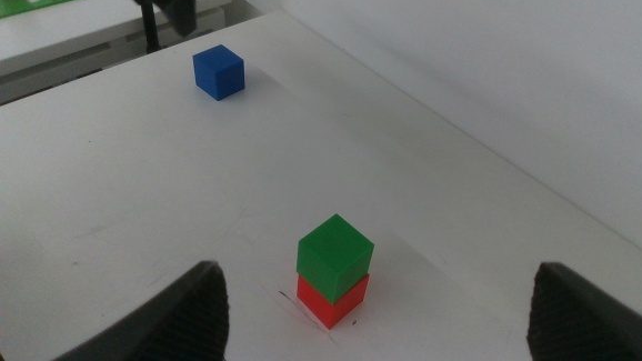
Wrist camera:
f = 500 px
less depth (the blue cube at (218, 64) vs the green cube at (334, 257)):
The green cube.
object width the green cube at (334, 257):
67mm.
